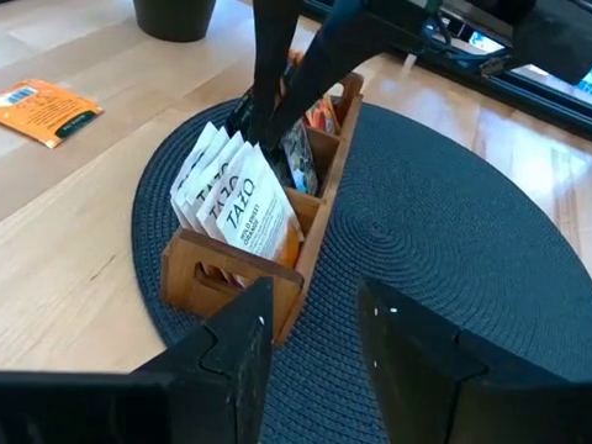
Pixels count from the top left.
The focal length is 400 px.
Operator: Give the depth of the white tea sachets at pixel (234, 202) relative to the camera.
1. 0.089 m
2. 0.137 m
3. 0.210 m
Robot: 3. 0.210 m
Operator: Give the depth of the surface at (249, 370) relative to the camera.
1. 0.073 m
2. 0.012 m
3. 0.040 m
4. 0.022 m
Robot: 1. 0.073 m
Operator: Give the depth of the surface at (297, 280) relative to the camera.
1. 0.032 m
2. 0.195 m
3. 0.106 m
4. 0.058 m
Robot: 2. 0.195 m
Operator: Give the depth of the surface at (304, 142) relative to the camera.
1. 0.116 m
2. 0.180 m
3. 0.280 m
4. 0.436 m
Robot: 3. 0.280 m
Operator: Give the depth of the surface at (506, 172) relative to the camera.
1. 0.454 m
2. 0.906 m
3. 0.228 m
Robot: 1. 0.454 m
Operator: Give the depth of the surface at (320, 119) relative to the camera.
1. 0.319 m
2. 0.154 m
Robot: 1. 0.319 m
